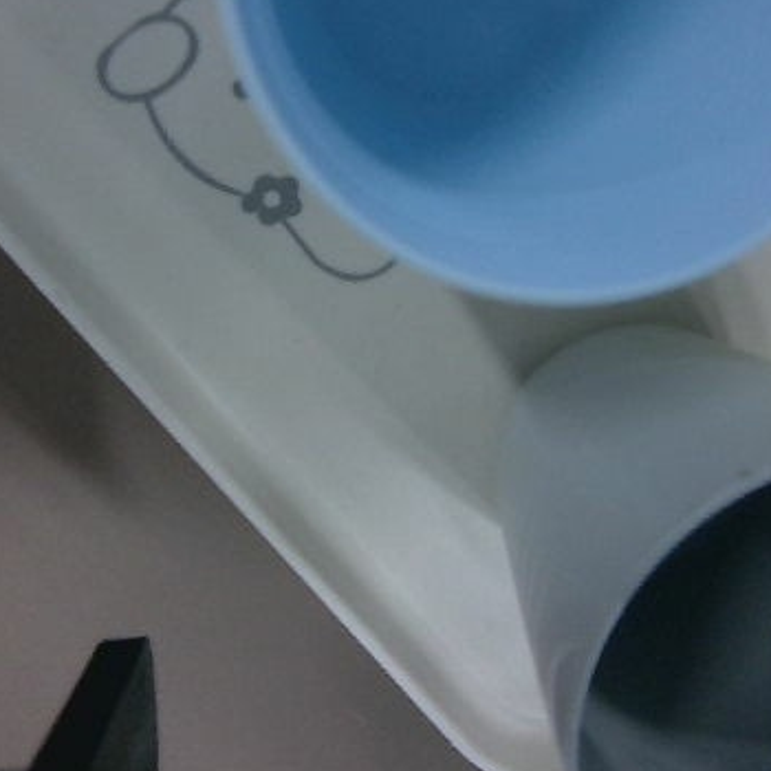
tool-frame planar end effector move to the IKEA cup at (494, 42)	Right by 0.7 cm, up by 9.8 cm.
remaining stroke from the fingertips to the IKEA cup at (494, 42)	2.2 cm.
